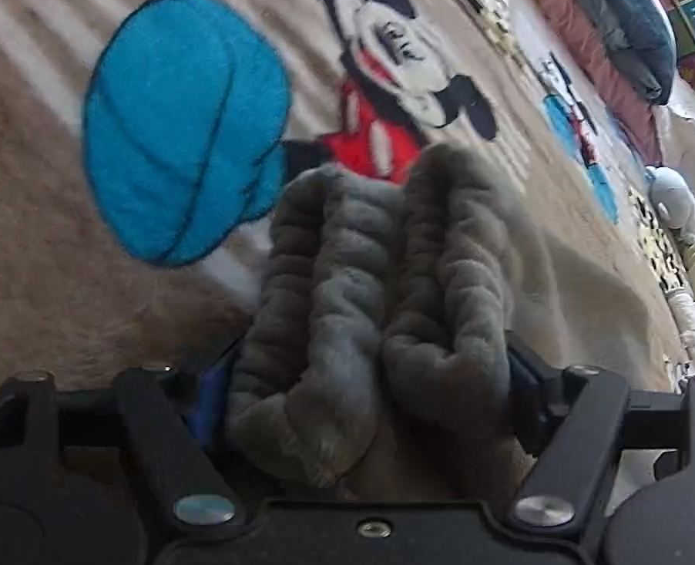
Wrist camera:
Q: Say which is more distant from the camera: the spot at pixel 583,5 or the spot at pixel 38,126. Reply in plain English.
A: I think the spot at pixel 583,5.
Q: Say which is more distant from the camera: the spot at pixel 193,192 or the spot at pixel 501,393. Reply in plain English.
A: I think the spot at pixel 193,192.
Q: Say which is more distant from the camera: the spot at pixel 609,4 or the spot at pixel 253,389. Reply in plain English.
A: I think the spot at pixel 609,4.
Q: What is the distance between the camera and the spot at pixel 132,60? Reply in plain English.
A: It's 17.0 cm away.
